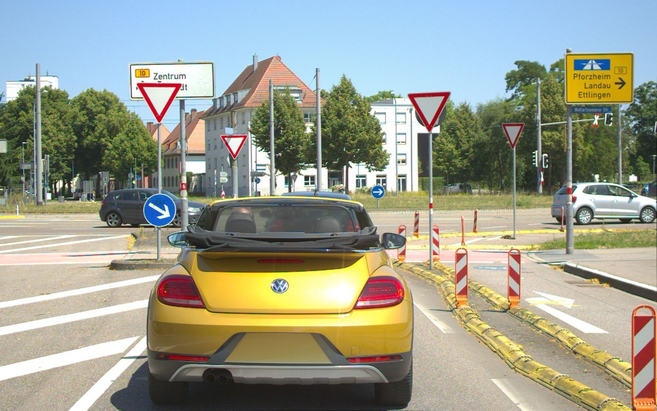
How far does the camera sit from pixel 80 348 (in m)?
11.1

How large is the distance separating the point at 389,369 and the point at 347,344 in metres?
0.35

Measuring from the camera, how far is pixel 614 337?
12.2 metres

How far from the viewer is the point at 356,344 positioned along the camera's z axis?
281 inches

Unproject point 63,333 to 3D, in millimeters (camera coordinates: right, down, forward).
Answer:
(-2742, 1361, 12215)

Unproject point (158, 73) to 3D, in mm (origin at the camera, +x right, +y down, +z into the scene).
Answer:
(-3619, -2754, 25354)

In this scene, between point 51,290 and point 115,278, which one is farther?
point 115,278

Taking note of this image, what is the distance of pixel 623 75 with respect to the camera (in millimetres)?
25531

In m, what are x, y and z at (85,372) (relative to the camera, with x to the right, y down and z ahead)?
(-1.96, 1.38, 9.53)

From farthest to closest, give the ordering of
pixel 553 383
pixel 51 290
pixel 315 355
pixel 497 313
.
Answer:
pixel 51 290
pixel 497 313
pixel 553 383
pixel 315 355

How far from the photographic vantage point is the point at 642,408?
26.3 ft

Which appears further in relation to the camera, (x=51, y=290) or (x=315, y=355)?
(x=51, y=290)

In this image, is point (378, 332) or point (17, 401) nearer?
point (378, 332)

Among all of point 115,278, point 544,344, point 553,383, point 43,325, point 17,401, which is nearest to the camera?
point 17,401

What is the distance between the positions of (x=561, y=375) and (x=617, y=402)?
1.60 m

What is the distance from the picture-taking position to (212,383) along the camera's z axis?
289 inches

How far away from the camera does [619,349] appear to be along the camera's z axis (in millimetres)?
11323

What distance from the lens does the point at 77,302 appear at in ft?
50.9

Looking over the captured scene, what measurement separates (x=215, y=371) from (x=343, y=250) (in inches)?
45.0

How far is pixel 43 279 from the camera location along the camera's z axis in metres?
19.6

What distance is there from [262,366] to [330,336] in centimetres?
46

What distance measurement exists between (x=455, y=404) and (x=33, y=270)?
15.4m

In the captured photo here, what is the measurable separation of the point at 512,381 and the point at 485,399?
85 cm
